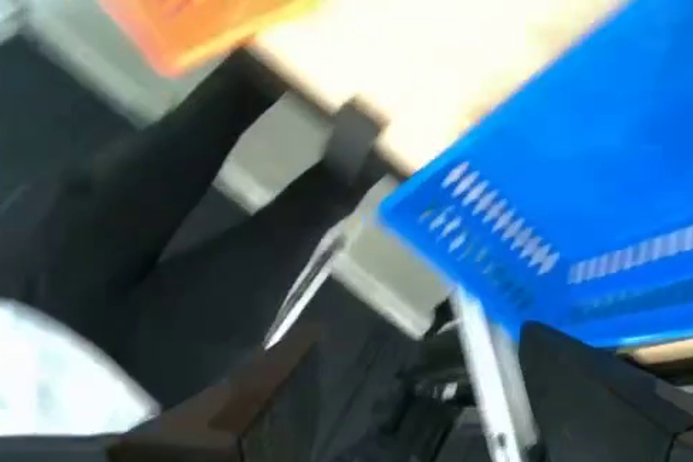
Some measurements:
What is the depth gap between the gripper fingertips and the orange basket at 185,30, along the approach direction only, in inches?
5
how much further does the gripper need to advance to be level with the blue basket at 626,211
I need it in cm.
11
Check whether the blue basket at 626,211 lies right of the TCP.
yes
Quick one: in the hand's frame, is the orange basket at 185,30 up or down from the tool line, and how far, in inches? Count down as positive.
-3
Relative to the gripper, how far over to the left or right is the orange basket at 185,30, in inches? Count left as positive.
4
